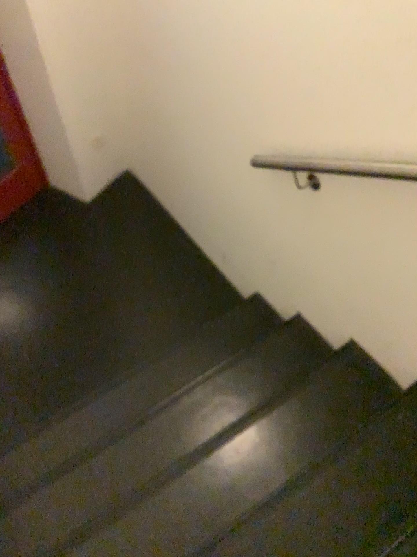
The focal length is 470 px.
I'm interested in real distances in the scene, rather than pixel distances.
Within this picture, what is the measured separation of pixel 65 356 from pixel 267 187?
1300 millimetres

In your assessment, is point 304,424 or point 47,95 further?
point 47,95

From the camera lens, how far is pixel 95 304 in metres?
2.50

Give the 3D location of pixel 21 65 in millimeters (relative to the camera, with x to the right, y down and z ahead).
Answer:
(-902, -1005, 2279)

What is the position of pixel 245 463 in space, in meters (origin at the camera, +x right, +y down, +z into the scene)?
(0.12, 0.62, 1.53)

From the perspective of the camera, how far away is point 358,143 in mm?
1267

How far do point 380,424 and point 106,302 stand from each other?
154cm

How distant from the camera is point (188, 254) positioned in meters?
2.70

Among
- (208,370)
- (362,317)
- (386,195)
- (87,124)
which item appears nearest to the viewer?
(386,195)

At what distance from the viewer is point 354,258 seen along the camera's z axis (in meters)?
1.54

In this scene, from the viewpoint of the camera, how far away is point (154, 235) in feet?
9.16

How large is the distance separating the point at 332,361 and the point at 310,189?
2.13 ft

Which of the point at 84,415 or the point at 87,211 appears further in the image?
the point at 87,211

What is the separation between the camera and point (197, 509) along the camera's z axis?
145 cm

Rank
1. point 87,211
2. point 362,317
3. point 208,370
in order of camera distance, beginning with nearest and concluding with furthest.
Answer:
point 362,317 < point 208,370 < point 87,211

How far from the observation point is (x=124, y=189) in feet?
9.84

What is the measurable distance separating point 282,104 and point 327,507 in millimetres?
1180

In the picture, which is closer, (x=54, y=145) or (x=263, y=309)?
(x=263, y=309)

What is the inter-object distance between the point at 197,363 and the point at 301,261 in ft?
2.11

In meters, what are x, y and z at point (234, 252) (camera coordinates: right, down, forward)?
(0.13, -0.10, 2.33)

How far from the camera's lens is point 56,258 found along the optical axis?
2689mm

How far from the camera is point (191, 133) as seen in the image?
2.10 meters

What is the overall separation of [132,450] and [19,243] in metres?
1.56
